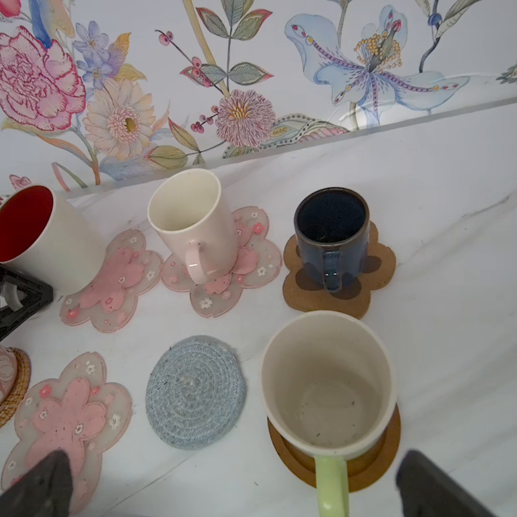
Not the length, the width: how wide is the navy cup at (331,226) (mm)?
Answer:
60 millimetres or so.
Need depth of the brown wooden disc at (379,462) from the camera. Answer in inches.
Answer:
Its depth is about 10.2 inches.
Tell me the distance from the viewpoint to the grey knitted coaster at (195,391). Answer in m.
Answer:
It's about 0.337 metres away.
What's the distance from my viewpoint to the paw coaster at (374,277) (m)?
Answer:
About 0.337 metres.
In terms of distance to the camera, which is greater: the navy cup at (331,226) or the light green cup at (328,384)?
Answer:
The navy cup is farther.
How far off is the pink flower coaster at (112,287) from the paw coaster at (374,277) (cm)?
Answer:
About 32.7 centimetres apart.
